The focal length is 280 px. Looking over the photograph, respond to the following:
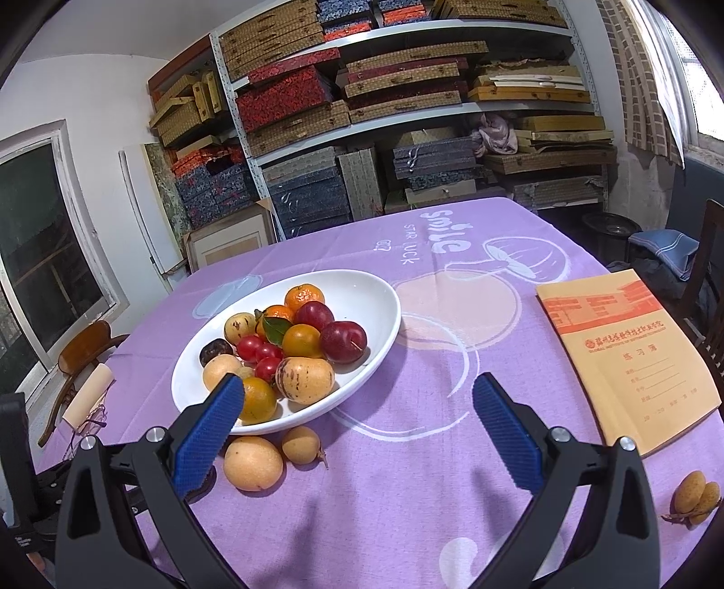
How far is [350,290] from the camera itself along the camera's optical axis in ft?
1.130

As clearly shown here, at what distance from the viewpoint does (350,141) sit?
50.77 inches

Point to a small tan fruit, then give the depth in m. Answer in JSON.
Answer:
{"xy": [301, 444], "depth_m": 0.174}

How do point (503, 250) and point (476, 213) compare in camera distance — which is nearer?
point (503, 250)

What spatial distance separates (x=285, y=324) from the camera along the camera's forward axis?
271mm

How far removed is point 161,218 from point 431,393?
5.911ft

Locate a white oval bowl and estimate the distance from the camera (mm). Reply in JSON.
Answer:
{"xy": [380, 295], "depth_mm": 303}

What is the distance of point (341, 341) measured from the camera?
0.232 m

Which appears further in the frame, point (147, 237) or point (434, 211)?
point (147, 237)

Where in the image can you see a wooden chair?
[86, 354]

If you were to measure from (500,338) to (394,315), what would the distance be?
10.5 cm

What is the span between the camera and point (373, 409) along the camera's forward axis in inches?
8.38

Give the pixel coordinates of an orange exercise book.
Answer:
(625, 354)

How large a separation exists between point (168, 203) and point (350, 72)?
1.324 meters

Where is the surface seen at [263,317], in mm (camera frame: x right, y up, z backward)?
(-96, -19, -275)

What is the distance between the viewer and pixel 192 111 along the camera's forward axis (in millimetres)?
1164

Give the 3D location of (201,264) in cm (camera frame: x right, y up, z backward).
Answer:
(-95.3, 21.2, -150.3)

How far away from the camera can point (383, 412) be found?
0.208m

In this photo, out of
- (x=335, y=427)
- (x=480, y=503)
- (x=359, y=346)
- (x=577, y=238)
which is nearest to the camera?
(x=480, y=503)

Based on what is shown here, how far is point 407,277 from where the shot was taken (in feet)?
1.247

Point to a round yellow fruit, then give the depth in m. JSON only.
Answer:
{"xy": [252, 462], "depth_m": 0.160}

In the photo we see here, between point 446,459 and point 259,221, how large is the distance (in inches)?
55.98
